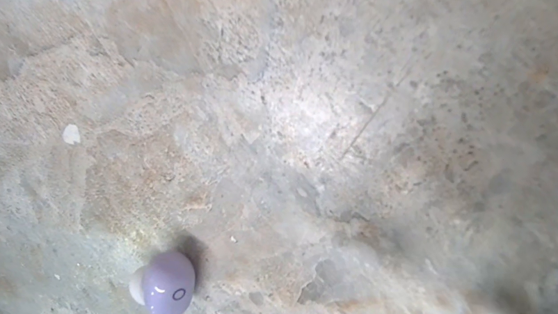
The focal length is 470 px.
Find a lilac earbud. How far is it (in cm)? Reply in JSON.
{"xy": [164, 281], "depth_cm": 14.3}
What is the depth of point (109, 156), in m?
0.156
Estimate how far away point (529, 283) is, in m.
0.105
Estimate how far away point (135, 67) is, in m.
0.138
